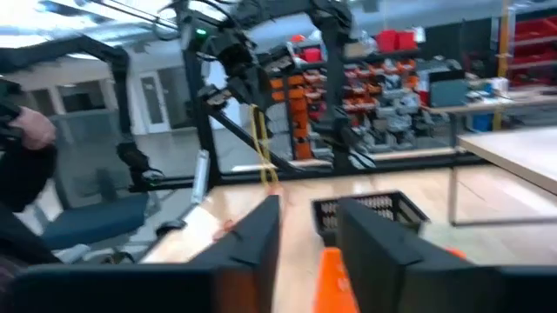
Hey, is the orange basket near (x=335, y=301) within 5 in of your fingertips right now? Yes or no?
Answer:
no
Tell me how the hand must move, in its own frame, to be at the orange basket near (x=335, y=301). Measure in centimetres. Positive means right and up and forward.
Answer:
+5.2, -21.0, +14.6
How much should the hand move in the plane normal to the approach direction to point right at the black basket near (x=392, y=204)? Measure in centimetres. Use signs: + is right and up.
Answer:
+18.1, -18.9
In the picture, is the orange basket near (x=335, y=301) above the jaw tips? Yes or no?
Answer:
no
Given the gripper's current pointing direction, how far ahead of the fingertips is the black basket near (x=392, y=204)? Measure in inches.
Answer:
12.9
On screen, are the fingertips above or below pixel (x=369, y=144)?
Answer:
below
